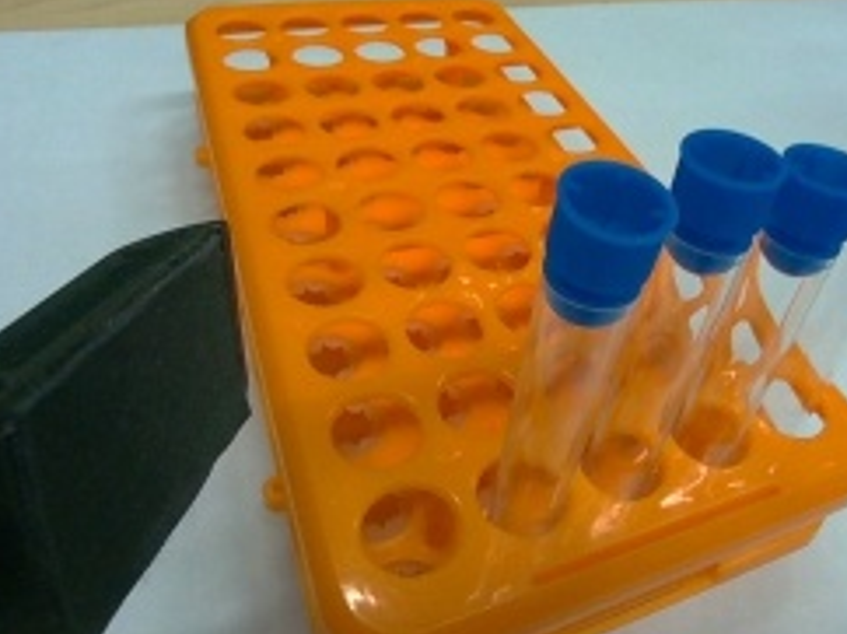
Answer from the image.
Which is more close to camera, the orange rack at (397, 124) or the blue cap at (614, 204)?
blue cap

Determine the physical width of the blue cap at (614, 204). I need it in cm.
1.4

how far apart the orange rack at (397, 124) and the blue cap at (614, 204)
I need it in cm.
15.0

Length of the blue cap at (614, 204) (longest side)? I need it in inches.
0.9

